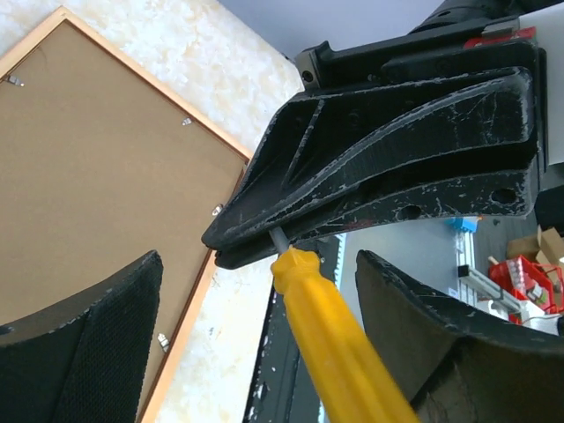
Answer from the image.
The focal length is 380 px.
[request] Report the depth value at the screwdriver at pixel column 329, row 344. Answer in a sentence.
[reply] The estimated depth of the screwdriver at pixel column 329, row 344 from the camera is 9.7 cm.
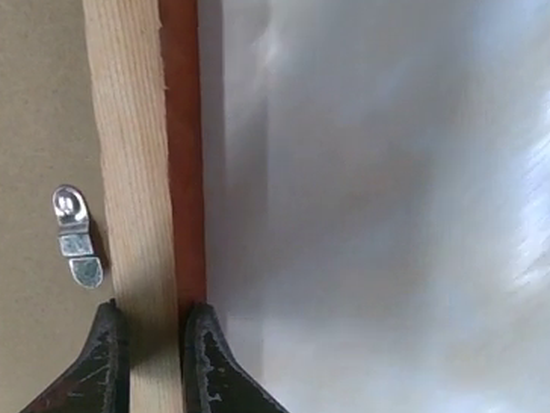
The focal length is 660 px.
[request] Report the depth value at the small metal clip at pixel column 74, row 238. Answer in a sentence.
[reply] The estimated depth of the small metal clip at pixel column 74, row 238 from the camera is 15.1 cm.
